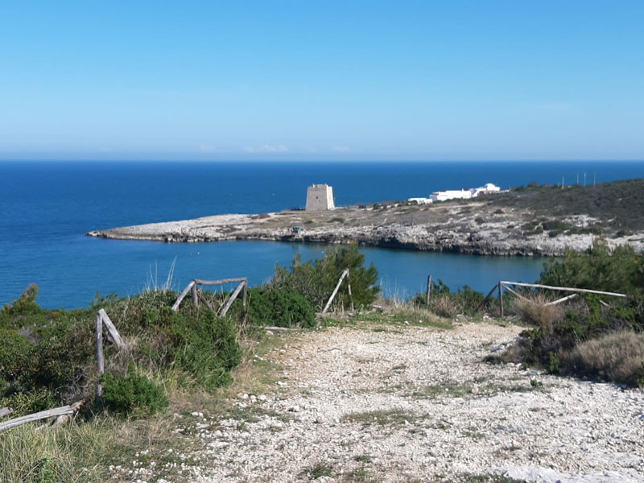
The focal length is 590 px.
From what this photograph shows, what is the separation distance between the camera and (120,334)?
757 cm

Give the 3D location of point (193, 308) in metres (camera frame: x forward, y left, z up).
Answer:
(9.45, 2.05, -1.07)

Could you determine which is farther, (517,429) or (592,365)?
(592,365)

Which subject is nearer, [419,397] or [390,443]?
[390,443]

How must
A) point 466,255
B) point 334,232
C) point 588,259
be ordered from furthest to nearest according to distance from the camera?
1. point 334,232
2. point 466,255
3. point 588,259

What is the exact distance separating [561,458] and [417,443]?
1269 mm

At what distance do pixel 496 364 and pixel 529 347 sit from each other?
573 mm

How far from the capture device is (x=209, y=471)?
5.07 meters

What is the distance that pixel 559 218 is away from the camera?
58.6 meters

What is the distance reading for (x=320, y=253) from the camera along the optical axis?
55.2 metres

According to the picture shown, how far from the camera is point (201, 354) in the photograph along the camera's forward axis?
7.55m

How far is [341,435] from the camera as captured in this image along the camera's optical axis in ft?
19.7

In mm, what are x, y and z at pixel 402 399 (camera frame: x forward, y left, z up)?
(7453, -1009, -1992)

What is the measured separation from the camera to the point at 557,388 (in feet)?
24.5

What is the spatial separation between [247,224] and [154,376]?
6514 centimetres

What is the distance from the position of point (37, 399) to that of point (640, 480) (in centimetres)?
620

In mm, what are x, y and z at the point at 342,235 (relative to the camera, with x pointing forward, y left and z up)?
(63500, -2202, 648)

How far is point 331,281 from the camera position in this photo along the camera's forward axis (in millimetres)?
15609

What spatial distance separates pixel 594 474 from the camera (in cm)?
479

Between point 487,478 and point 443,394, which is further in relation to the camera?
point 443,394

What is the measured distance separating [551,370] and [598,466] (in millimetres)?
3457

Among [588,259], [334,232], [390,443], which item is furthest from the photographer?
[334,232]

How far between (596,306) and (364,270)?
6201 millimetres
